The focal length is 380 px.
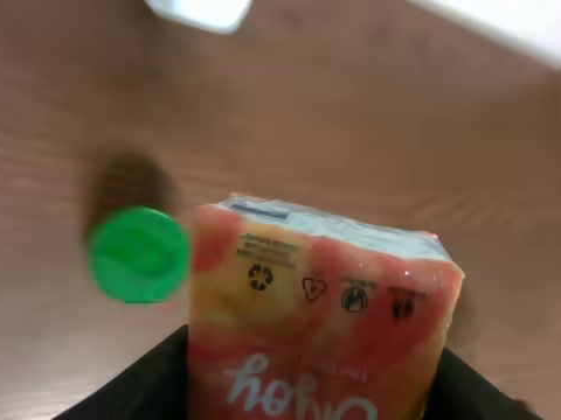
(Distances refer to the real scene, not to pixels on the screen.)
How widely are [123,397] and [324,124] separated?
16.12 inches

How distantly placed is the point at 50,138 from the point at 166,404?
0.301 m

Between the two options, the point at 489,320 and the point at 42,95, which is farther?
the point at 489,320

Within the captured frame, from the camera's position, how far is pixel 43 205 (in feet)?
0.997

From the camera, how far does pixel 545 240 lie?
654 mm

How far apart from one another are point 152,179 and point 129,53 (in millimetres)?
116

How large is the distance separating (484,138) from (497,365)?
354 mm

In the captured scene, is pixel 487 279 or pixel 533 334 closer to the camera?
pixel 487 279

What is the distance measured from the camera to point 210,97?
1.242ft

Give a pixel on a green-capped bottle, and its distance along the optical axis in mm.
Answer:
[138,256], 256 mm

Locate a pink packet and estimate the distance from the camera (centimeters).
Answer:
[323,305], 7.2 centimeters

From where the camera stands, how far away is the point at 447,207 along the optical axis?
1.747 feet

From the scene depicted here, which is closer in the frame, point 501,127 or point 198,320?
point 198,320

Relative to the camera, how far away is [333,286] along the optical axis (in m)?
0.071

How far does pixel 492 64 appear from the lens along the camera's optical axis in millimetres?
626

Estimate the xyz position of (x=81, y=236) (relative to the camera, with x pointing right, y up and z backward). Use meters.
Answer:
(-0.161, -0.021, -0.314)

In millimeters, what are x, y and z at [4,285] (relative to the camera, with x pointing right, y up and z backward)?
(-204, -56, -287)

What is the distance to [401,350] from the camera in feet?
0.231

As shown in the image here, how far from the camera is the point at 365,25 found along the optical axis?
490 mm
